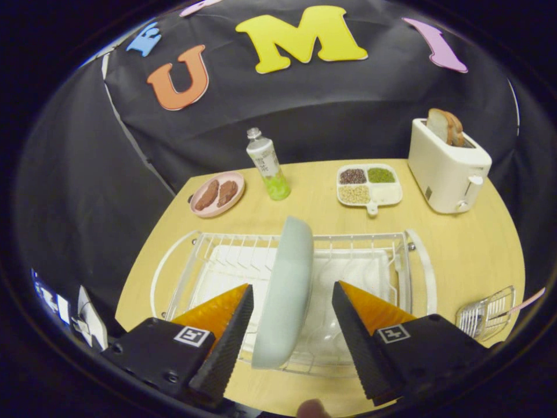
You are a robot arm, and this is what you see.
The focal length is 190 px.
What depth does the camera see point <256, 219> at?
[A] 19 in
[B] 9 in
[A]
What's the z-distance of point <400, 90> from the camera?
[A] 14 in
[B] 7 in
[A]
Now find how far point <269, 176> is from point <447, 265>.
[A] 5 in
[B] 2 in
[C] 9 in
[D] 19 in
[D]
